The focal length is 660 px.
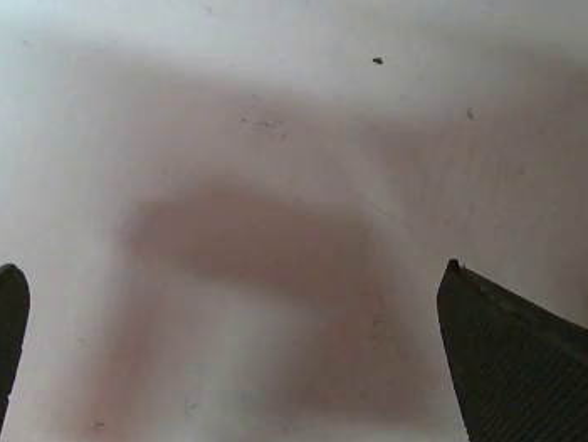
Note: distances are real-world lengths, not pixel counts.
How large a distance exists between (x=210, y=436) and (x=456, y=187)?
100 mm

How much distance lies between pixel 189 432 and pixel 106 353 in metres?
0.033

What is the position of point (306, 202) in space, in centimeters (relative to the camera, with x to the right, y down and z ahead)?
(0.3, -0.6, 20.0)

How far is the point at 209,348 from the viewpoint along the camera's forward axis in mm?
187

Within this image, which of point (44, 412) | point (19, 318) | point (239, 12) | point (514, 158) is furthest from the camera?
point (239, 12)

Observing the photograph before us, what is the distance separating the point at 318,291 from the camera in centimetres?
19.1

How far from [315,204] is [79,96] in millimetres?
87

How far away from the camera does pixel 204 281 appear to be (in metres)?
0.193

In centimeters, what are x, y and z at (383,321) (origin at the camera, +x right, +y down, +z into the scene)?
(2.5, 2.8, 18.8)

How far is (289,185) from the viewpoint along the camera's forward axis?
0.202m

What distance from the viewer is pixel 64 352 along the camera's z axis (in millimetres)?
188

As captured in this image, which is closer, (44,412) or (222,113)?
(44,412)

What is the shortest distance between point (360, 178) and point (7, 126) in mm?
117

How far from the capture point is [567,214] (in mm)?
197

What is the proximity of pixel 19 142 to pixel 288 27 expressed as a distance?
0.097 m

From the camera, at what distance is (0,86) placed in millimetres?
218

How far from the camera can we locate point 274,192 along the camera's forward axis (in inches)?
7.94

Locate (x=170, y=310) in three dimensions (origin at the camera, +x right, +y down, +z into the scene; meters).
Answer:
(-0.036, 0.026, 0.191)

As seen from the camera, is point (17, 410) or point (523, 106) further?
point (523, 106)

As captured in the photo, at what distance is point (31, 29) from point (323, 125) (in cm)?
11.0

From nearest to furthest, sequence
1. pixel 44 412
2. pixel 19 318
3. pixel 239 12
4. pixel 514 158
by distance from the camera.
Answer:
1. pixel 19 318
2. pixel 44 412
3. pixel 514 158
4. pixel 239 12

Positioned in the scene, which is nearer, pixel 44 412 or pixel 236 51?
pixel 44 412

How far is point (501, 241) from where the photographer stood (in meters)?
0.195
